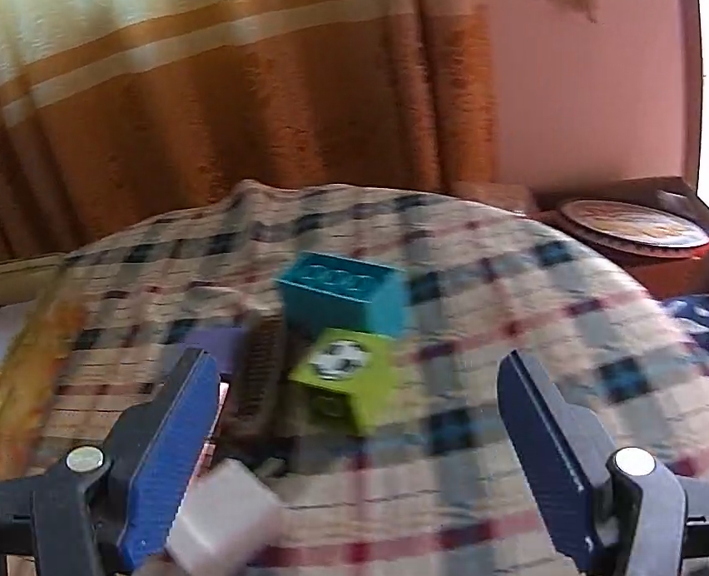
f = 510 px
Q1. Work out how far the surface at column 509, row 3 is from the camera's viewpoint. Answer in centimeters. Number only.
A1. 69.9

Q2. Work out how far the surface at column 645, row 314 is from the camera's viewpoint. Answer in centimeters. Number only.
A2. 23.4

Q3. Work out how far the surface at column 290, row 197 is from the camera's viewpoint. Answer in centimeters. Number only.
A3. 44.4

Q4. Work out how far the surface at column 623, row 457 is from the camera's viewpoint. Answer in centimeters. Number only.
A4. 7.5

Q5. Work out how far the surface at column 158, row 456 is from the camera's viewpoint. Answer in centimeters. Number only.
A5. 8.3

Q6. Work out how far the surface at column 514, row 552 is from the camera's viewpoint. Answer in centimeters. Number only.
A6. 16.2

